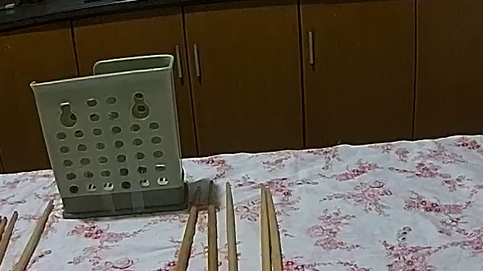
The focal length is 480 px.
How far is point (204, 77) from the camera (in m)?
1.60
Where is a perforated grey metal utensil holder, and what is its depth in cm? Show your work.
Pixel: (112, 121)
Opposite edges: (46, 144), (178, 131)
Size in the image = √((178 − 46)² + (144 − 131)²) = 133 px
True size ≈ 13.0 cm
Depth = focal length × true size / size in the image = 480 × 13.0 / 133 = 46.9 cm
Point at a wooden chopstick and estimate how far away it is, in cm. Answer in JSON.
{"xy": [190, 230], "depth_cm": 43.2}
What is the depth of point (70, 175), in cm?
45.8
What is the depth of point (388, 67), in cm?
159.9
